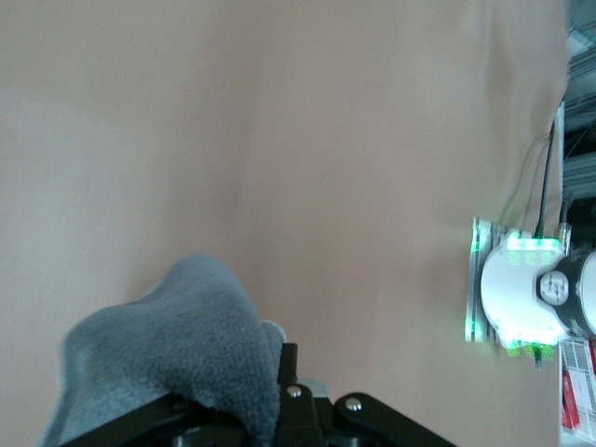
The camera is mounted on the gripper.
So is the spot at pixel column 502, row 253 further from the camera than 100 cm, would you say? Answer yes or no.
No
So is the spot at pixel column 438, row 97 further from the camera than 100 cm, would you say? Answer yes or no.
No
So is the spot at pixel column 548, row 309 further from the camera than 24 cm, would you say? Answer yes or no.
Yes
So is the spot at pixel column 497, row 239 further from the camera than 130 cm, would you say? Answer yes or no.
No
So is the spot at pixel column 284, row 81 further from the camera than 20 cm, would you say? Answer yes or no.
Yes
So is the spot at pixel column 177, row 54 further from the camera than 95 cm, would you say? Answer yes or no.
No
